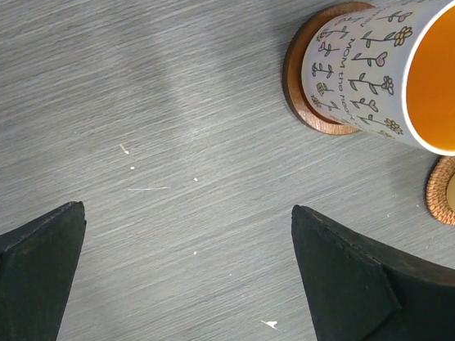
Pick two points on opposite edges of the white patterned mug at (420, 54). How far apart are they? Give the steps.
Real size ≈ 7.9 cm
Edge pixels: (420, 2), (420, 148)
Size in pixels = 148 - 2 = 146 px
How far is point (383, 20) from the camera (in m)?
0.208
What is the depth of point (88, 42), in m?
0.264
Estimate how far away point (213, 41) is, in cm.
28.1
